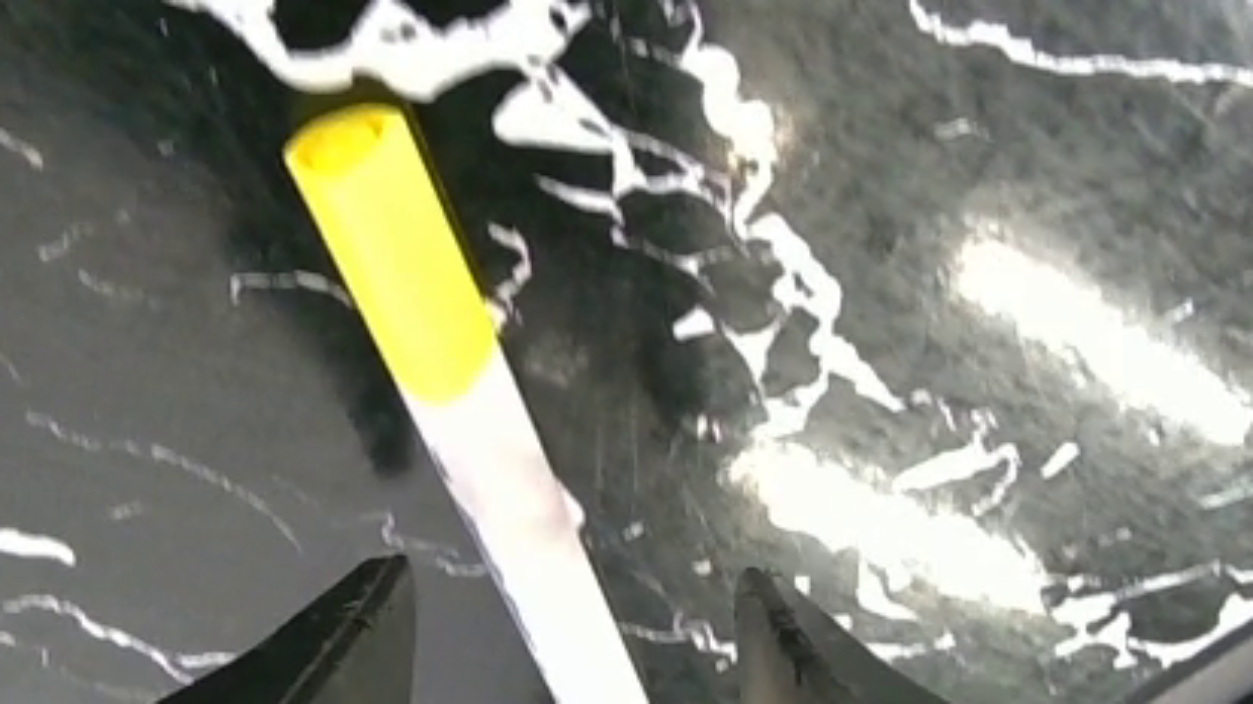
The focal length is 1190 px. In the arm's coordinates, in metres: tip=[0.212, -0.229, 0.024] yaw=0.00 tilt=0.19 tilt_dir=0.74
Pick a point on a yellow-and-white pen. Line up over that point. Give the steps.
Yellow-and-white pen: at (462, 405)
Where the gripper would land: (567, 519)
Offset right in the picture: about -0.013 m
Offset up in the picture: about 0.025 m
Picture right, in the arm's axes = (cos(yaw), sin(yaw)) = (cos(0.00), sin(0.00)) = (1.000, 0.000)
Picture up, in the arm's axes = (-sin(yaw), cos(yaw)) = (0.000, 1.000)
Move = offset right * picture right + offset up * picture up = -0.013 * (1.000, 0.000) + 0.025 * (0.000, 1.000) = (-0.013, 0.025) m
Target = tip + move = (0.212, -0.229) + (-0.013, 0.025) = (0.199, -0.204) m
Length of the move = sqrt((-0.013)^2 + 0.025^2) = 0.028 m
Lined up before moving (within 0.02 m)? 0.028 >= 0.02, so no
